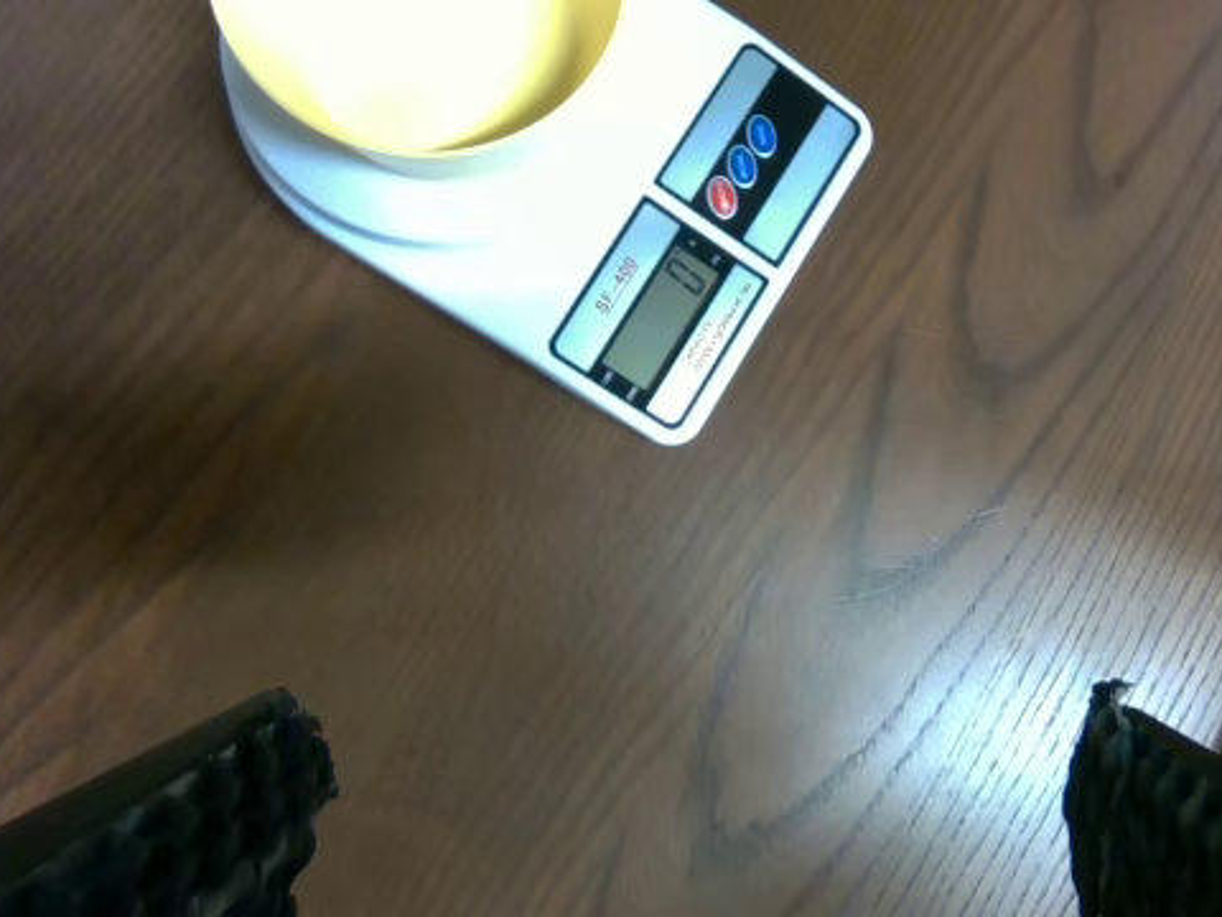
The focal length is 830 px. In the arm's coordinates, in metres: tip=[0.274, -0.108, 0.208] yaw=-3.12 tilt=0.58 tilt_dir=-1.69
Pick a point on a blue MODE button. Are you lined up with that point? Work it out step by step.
Blue MODE button: at (762, 131)
Spot straight below the gripper: (647, 617)
Gap right in the picture: about 0.040 m
Gap up in the picture: about 0.181 m
Picture right, in the arm's axes = (cos(yaw), sin(yaw)) = (cos(-3.12), sin(-3.12)) = (-1.000, -0.022)
Picture up, in the arm's axes = (-sin(yaw), cos(yaw)) = (0.022, -1.000)
Move = gap right * picture right + gap up * picture up = 0.040 * (-1.000, -0.022) + 0.181 * (0.022, -1.000) = (-0.036, -0.182) m
New position = tip + move = (0.274, -0.108) + (-0.036, -0.182) = (0.238, -0.290) m
Distance to move = sqrt((-0.036)^2 + (-0.182)^2) = 0.186 m
Lined up (within 0.02 m)? 0.186 >= 0.02, so no
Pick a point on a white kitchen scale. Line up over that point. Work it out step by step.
White kitchen scale: at (609, 240)
Spot straight below the gripper: (647, 617)
Gap right in the picture: about -0.016 m
Gap up in the picture: about 0.134 m
Picture right, in the arm's axes = (cos(yaw), sin(yaw)) = (cos(-3.12), sin(-3.12)) = (-1.000, -0.022)
Picture up, in the arm's axes = (-sin(yaw), cos(yaw)) = (0.022, -1.000)
Move = gap right * picture right + gap up * picture up = -0.016 * (-1.000, -0.022) + 0.134 * (0.022, -1.000) = (0.019, -0.134) m
New position = tip + move = (0.274, -0.108) + (0.019, -0.134) = (0.293, -0.242) m
Distance to move = sqrt(0.019^2 + (-0.134)^2) = 0.135 m
Lined up before moving (within 0.02 m)? 0.135 >= 0.02, so no
